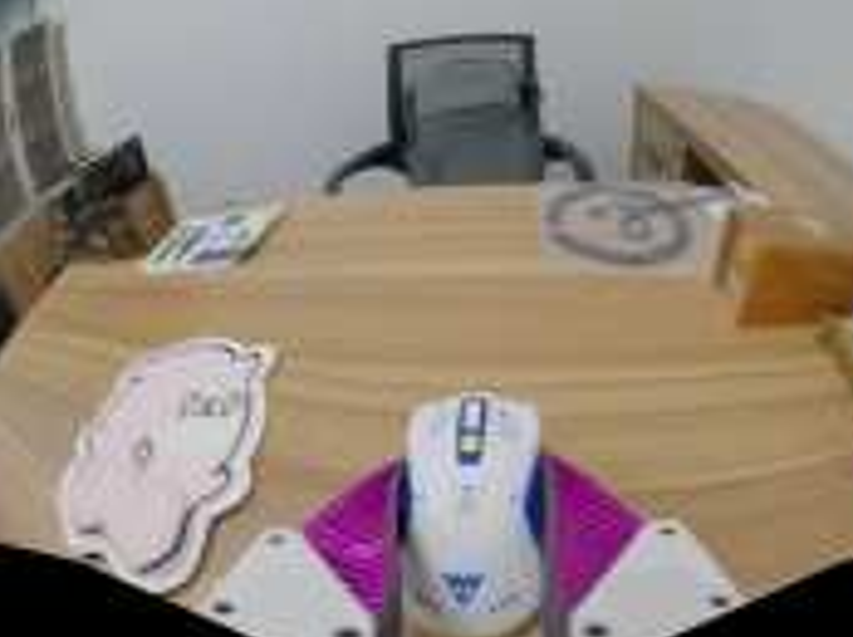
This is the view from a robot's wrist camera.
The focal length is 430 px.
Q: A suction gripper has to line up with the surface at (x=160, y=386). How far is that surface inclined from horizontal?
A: 1°
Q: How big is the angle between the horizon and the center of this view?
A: 40°
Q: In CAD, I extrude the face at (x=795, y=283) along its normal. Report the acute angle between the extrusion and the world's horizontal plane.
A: 4°
